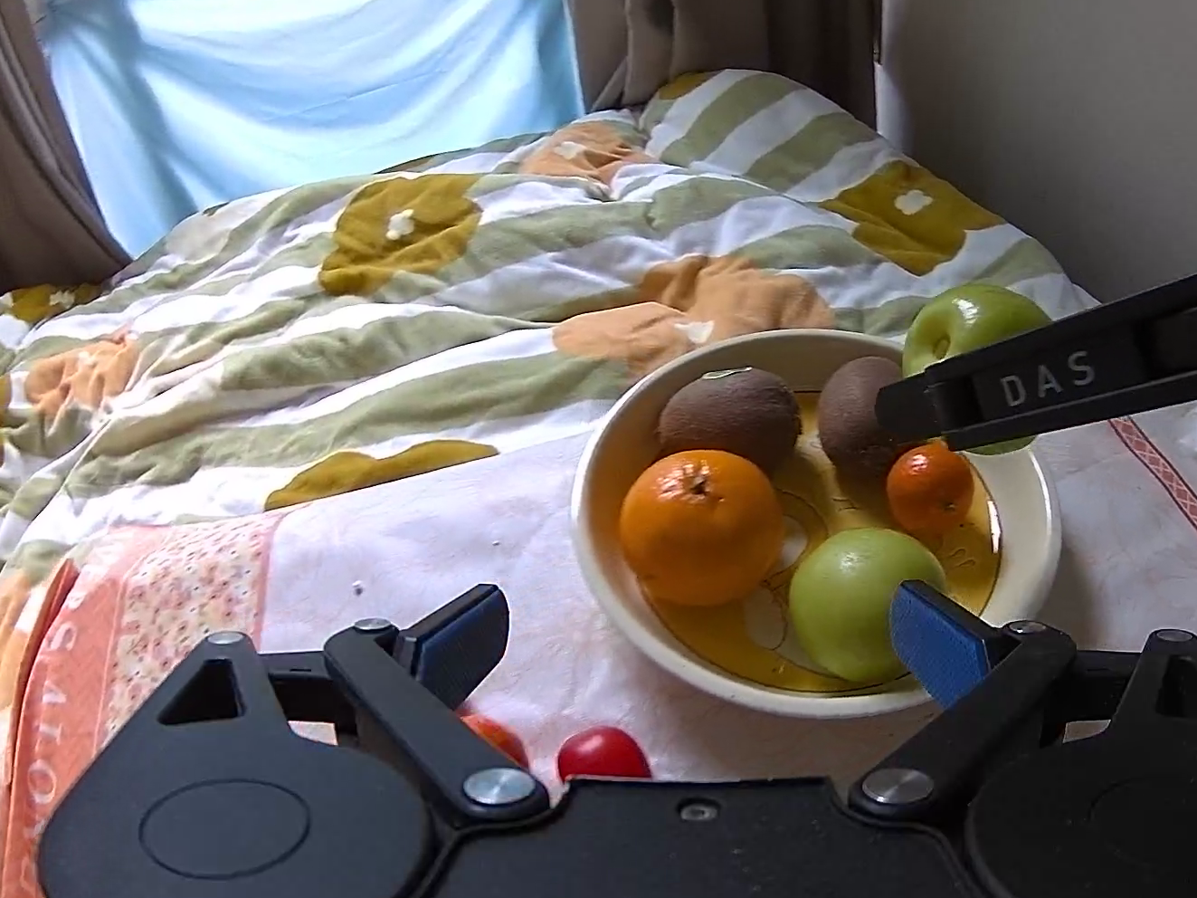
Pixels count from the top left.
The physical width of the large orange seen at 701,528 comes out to 0.060 m.
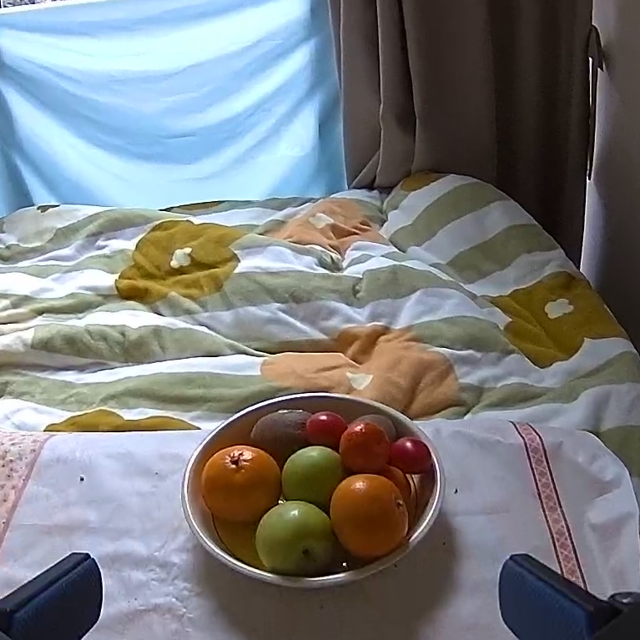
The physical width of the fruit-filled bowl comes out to 0.197 m.
